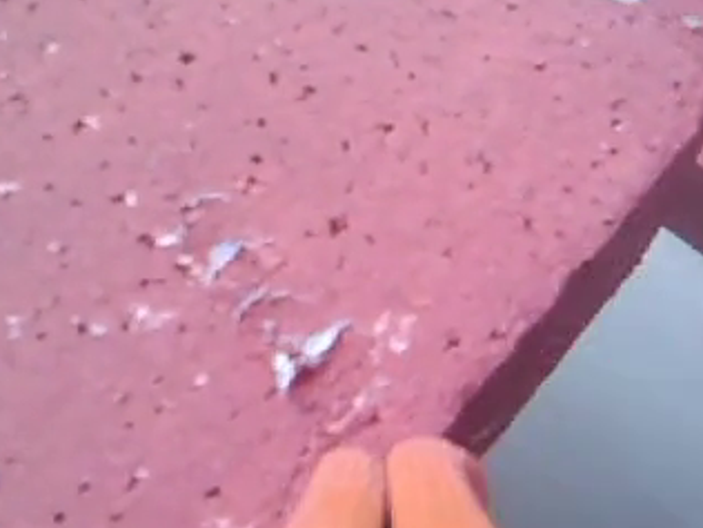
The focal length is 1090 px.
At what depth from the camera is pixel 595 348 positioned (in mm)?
248

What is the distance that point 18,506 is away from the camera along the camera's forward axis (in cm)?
13.0

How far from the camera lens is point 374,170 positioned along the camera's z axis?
139mm

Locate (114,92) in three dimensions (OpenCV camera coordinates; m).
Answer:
(-0.032, -0.023, 0.148)

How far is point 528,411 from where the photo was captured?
0.247m

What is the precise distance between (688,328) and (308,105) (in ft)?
0.447

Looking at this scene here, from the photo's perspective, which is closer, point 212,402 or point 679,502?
point 212,402

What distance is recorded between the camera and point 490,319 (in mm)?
131

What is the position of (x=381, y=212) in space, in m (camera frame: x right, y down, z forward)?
(0.004, -0.006, 0.138)

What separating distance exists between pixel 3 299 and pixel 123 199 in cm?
1.9

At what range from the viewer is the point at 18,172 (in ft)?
0.477

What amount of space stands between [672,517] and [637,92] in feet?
0.418

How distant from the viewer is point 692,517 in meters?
0.234

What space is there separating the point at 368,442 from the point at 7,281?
50 millimetres

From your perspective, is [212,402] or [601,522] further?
[601,522]

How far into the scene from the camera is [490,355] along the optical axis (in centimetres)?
12.9

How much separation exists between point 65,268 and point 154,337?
0.015 m

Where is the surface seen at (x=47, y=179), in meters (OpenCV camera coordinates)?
(-0.040, -0.011, 0.145)

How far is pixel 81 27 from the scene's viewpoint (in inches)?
5.98
